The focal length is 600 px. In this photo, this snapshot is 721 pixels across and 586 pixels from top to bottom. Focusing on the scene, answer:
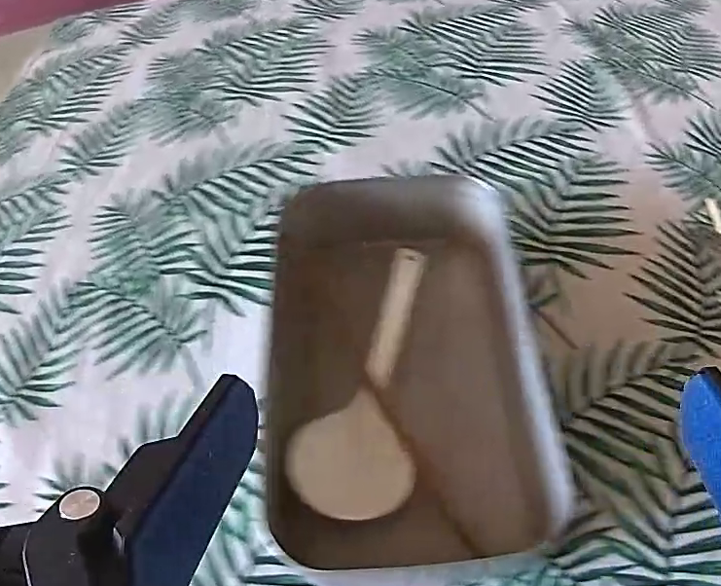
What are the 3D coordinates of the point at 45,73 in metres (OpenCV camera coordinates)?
(-0.357, -0.222, 0.561)

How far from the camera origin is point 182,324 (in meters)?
0.349

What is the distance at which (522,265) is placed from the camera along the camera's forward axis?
35.4cm

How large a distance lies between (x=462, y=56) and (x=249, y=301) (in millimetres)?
303

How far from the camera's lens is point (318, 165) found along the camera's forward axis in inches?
16.69

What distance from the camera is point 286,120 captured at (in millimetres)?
461

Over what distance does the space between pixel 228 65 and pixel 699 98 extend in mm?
434

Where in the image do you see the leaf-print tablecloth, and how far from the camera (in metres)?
[103, 160], 0.454 metres

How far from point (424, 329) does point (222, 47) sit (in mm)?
381

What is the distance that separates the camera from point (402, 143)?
1.420 ft

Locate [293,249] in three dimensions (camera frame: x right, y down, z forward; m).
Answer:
(-0.038, -0.024, 0.336)

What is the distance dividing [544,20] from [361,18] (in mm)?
188

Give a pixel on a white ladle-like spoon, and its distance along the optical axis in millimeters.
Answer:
(356, 461), 262 millimeters

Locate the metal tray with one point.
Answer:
(522, 335)

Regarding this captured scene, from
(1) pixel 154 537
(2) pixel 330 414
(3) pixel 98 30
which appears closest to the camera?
(1) pixel 154 537

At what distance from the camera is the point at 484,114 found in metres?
0.447

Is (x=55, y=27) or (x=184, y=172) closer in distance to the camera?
(x=184, y=172)

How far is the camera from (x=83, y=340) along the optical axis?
0.347m

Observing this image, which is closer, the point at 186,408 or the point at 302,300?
the point at 186,408

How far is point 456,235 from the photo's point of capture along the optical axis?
0.356 meters
